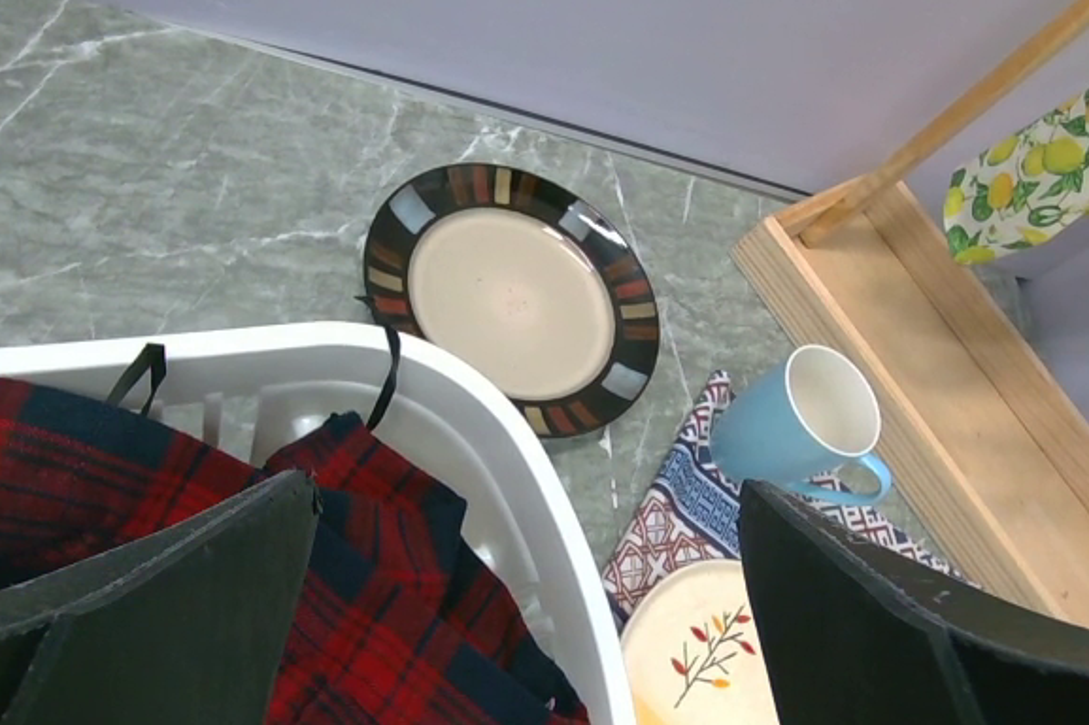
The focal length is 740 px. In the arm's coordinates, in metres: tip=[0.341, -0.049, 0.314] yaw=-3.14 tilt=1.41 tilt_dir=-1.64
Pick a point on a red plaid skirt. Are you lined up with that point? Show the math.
Red plaid skirt: at (419, 703)
Going straight down, the gripper lands at: (373, 630)
Error right in the picture ≈ 0.020 m
Error up in the picture ≈ -0.023 m
Picture right, in the arm's axes = (cos(yaw), sin(yaw)) = (cos(-3.14), sin(-3.14)) = (-1.000, -0.002)
Picture up, in the arm's axes = (-sin(yaw), cos(yaw)) = (0.002, -1.000)
Move = error right × picture right + error up × picture up = 0.020 × (-1.000, -0.002) + (-0.023) × (0.002, -1.000) = (-0.020, 0.023) m
New position = tip + move = (0.341, -0.049) + (-0.020, 0.023) = (0.321, -0.026) m
Distance to move = √((-0.020)² + 0.023²) = 0.030 m
Lined up (within 0.02 m)? 0.030 ≥ 0.02, so no
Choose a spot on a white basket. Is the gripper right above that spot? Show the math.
White basket: at (450, 420)
Going straight down, the gripper lands at: (373, 630)
Error right in the picture ≈ 0.025 m
Error up in the picture ≈ 0.098 m
Picture right, in the arm's axes = (cos(yaw), sin(yaw)) = (cos(-3.14), sin(-3.14)) = (-1.000, -0.002)
Picture up, in the arm's axes = (-sin(yaw), cos(yaw)) = (0.002, -1.000)
Move = error right × picture right + error up × picture up = 0.025 × (-1.000, -0.002) + 0.098 × (0.002, -1.000) = (-0.025, -0.098) m
New position = tip + move = (0.341, -0.049) + (-0.025, -0.098) = (0.316, -0.147) m
Distance to move = √((-0.025)² + (-0.098)²) = 0.101 m
Lined up (within 0.02 m)? 0.101 ≥ 0.02, so no
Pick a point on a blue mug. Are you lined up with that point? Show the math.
Blue mug: at (797, 423)
Going straight down, the gripper lands at: (373, 630)
Error right in the picture ≈ 0.265 m
Error up in the picture ≈ 0.171 m
Picture right, in the arm's axes = (cos(yaw), sin(yaw)) = (cos(-3.14), sin(-3.14)) = (-1.000, -0.002)
Picture up, in the arm's axes = (-sin(yaw), cos(yaw)) = (0.002, -1.000)
Move = error right × picture right + error up × picture up = 0.265 × (-1.000, -0.002) + 0.171 × (0.002, -1.000) = (-0.265, -0.172) m
New position = tip + move = (0.341, -0.049) + (-0.265, -0.172) = (0.076, -0.221) m
Distance to move = √((-0.265)² + (-0.172)²) = 0.316 m
Lined up (within 0.02 m)? 0.316 ≥ 0.02, so no
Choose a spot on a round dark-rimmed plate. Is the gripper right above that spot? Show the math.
Round dark-rimmed plate: at (491, 263)
Going straight down, the gripper lands at: (373, 630)
Error right in the picture ≈ 0.076 m
Error up in the picture ≈ 0.301 m
Picture right, in the arm's axes = (cos(yaw), sin(yaw)) = (cos(-3.14), sin(-3.14)) = (-1.000, -0.002)
Picture up, in the arm's axes = (-sin(yaw), cos(yaw)) = (0.002, -1.000)
Move = error right × picture right + error up × picture up = 0.076 × (-1.000, -0.002) + 0.301 × (0.002, -1.000) = (-0.075, -0.301) m
New position = tip + move = (0.341, -0.049) + (-0.075, -0.301) = (0.266, -0.350) m
Distance to move = √((-0.075)² + (-0.301)²) = 0.310 m
Lined up (within 0.02 m)? 0.310 ≥ 0.02, so no
